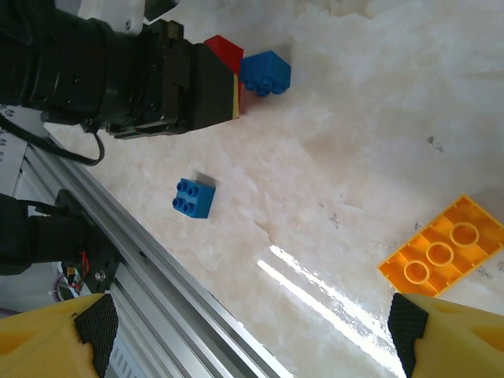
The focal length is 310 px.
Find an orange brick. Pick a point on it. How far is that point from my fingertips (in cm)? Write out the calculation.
Where the fingertips would meet: pixel (254, 309), depth ≈ 9.3 cm
Orange brick: pixel (444, 253), depth ≈ 16.7 cm
Ahead = object depth - fingertip depth = 16.7 - 9.3 = 7.4 cm
Right of the fingertips ≈ 10.4 cm
Down from the fingertips ≈ -0.2 cm
Distance = sqrt(ahead^2 + right^2 + down^2) = sqrt(7.4^2 + 10.4^2 + (-0.2)^2) = 12.8 cm
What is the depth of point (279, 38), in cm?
27.3
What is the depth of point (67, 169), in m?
0.510
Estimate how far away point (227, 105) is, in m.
0.227
